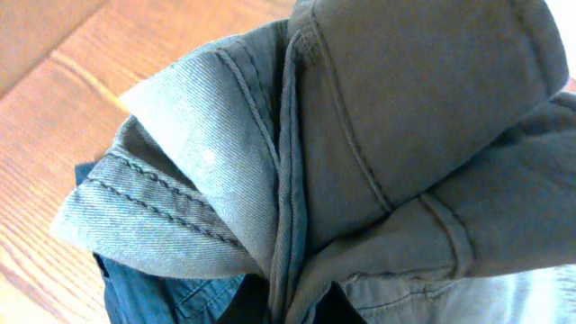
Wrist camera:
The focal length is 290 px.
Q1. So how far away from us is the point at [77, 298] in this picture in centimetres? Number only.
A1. 27

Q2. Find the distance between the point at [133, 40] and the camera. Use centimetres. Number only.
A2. 35

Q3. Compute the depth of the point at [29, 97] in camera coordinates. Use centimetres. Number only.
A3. 32

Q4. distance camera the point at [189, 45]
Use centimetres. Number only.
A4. 35

